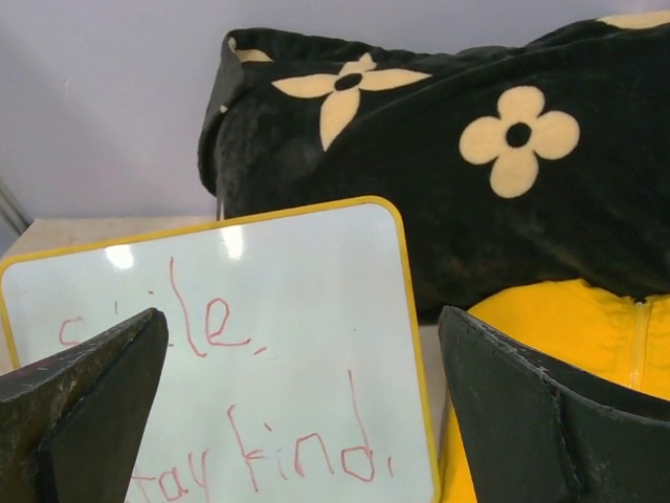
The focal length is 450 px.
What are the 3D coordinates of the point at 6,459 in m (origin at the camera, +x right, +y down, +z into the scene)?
(-0.052, 0.033, 0.068)

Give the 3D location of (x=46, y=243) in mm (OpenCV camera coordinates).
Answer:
(-530, -14, 803)

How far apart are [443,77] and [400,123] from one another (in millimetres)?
80

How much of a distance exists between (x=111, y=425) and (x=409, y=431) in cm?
31.7

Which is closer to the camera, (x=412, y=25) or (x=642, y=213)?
(x=642, y=213)

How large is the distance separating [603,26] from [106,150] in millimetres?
723

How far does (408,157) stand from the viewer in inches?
17.84

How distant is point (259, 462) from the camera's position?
38.4 centimetres

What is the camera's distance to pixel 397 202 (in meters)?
0.458

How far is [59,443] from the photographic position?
0.270ft

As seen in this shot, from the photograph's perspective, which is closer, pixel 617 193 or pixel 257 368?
pixel 257 368

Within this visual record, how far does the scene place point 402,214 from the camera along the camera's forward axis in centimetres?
46.0

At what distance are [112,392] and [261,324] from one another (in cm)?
26.8

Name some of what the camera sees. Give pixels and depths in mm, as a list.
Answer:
- board (311, 263): 365 mm

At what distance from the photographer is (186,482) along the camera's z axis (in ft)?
1.272

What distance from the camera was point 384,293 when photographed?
366 millimetres

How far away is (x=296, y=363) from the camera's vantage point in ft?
1.227

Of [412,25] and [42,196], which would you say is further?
[42,196]
